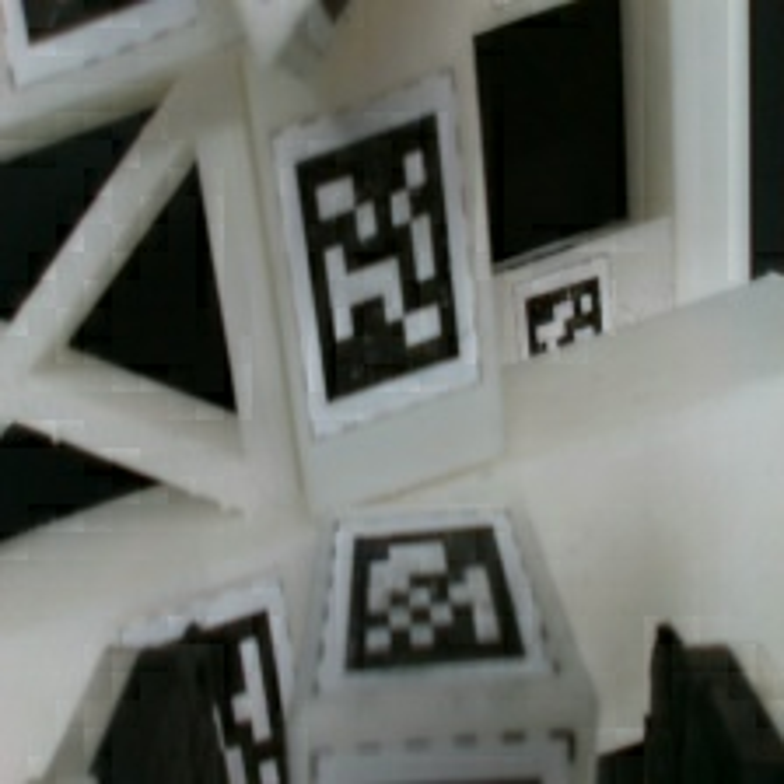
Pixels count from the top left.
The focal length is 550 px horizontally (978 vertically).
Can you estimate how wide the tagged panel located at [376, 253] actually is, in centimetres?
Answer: Looks like 2.8 centimetres.
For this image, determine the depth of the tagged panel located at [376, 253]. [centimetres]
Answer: The tagged panel located at [376, 253] sits about 7.8 centimetres away.
